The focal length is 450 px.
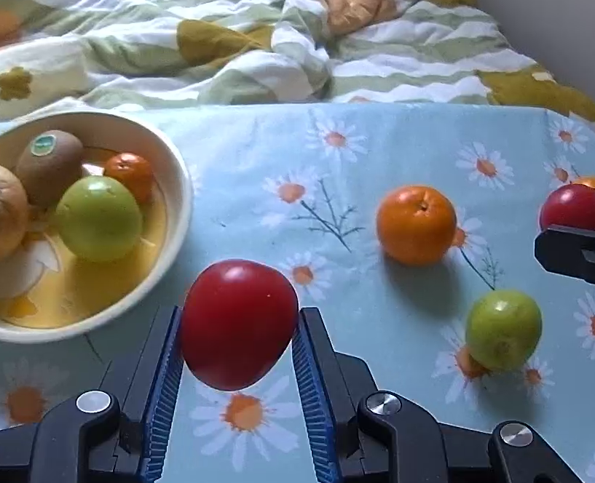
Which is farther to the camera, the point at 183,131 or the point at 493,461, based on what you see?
the point at 183,131

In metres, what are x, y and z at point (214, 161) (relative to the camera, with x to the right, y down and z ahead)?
(-0.067, -0.065, 0.354)

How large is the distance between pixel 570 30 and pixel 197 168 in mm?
1023

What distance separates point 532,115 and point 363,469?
0.503 meters

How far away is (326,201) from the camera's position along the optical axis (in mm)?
345

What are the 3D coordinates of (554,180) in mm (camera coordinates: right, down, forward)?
(263, -56, 399)

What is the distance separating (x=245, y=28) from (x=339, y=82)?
22.9 centimetres

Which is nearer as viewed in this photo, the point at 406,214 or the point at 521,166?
the point at 406,214

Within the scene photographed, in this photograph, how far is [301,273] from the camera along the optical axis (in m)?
0.306

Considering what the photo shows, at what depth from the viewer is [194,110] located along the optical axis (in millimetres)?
389

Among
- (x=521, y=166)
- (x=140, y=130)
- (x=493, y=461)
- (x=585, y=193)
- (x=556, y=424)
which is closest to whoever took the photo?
(x=493, y=461)

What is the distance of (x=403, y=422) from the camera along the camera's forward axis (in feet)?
0.254

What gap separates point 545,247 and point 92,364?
24.8 centimetres

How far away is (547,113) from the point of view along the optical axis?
0.470m

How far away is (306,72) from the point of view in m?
0.661

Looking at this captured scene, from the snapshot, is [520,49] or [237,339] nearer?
[237,339]

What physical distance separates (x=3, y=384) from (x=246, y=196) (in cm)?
22.1

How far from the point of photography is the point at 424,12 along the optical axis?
0.932m

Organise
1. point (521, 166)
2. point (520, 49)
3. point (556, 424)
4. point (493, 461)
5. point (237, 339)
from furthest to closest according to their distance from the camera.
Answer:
point (520, 49) → point (521, 166) → point (556, 424) → point (237, 339) → point (493, 461)

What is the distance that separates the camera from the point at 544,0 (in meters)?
0.918

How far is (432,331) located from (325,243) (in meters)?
0.099

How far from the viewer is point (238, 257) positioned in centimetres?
30.6

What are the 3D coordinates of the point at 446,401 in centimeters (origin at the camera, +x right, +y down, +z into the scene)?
(9.6, 10.3, 26.4)
